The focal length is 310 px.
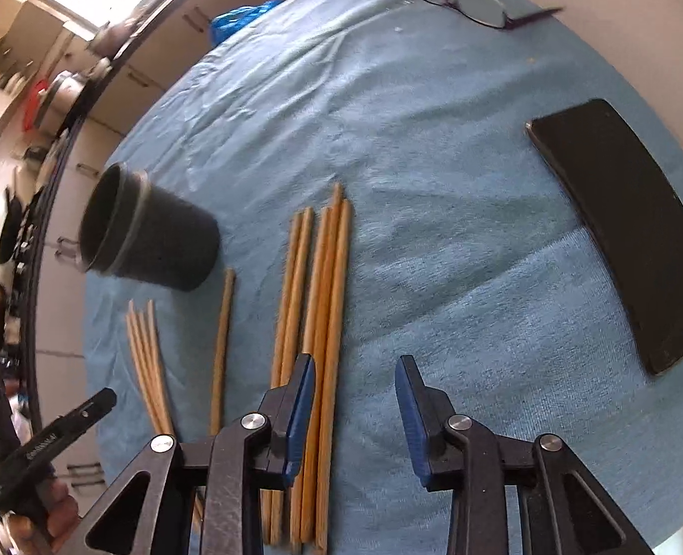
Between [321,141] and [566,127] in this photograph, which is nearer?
[566,127]

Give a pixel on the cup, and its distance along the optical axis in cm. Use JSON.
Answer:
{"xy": [144, 233], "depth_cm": 17.2}

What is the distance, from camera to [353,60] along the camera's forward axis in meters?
0.22

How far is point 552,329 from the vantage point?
0.13 metres

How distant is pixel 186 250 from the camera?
209 mm

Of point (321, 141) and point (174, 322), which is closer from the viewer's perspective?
point (321, 141)

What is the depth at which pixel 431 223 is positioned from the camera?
0.17m

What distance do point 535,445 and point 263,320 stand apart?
176mm

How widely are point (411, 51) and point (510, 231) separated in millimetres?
176

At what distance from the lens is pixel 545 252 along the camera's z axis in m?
0.14

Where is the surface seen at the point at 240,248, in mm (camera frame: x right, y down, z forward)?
(-77, -22, 225)

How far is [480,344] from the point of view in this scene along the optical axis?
0.462 ft

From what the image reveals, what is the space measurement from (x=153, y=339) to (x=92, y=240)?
0.364ft

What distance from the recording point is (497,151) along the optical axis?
0.16 meters

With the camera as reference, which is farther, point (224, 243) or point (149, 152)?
point (149, 152)

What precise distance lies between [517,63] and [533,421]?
0.781 feet

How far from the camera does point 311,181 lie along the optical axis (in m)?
0.21

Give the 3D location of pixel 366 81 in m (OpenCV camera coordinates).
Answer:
(0.018, -0.158, 0.211)

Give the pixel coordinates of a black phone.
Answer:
[630,233]
